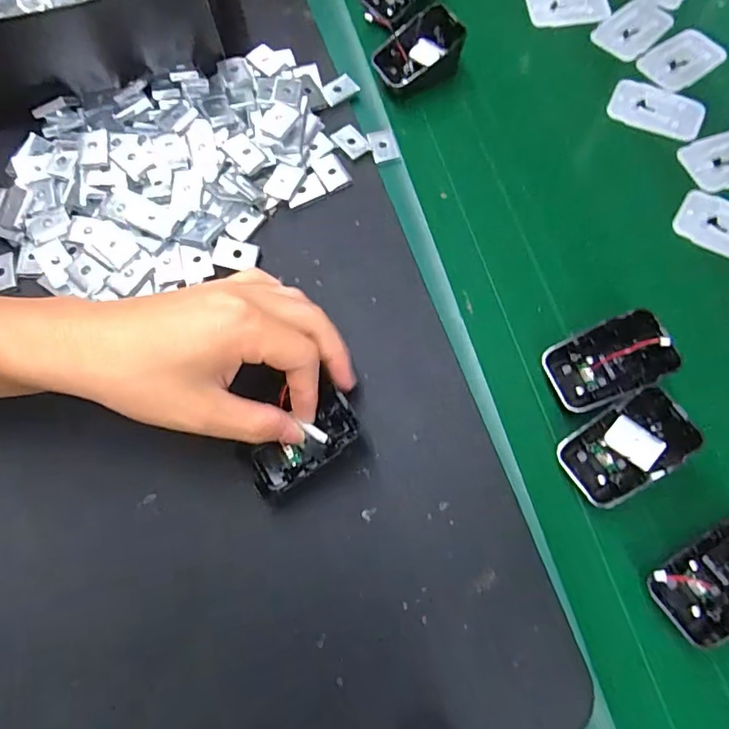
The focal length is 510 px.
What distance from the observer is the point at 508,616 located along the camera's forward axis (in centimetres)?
27.3

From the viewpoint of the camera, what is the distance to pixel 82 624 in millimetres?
276

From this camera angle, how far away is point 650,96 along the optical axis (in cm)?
40.6

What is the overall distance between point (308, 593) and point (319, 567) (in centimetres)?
1.5

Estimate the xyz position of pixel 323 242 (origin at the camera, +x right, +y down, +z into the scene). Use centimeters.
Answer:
(-2.9, -8.6, 35.9)

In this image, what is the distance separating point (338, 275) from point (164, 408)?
15.6 centimetres

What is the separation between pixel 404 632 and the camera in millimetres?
270

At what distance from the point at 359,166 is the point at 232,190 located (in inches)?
3.75

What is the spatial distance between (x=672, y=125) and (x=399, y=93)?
0.703 feet

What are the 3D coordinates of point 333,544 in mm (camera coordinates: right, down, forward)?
(-17, 102, 289)

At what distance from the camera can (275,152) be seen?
1.211 ft

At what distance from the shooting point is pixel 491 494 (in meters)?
0.292

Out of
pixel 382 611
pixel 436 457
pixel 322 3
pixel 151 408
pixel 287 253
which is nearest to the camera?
pixel 151 408

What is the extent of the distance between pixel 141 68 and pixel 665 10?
44.3 centimetres

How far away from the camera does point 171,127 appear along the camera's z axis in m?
0.372

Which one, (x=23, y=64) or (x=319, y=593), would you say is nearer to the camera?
(x=319, y=593)

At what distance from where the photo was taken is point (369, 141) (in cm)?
38.1

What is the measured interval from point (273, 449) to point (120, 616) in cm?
12.0

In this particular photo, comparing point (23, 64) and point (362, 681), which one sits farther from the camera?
point (23, 64)

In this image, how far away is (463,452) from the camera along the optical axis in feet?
0.987

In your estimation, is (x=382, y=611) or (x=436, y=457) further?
(x=436, y=457)

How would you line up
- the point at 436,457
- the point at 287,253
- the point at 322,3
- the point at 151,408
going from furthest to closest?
the point at 322,3, the point at 287,253, the point at 436,457, the point at 151,408

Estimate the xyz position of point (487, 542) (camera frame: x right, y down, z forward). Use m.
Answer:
(0.069, 0.099, 0.284)
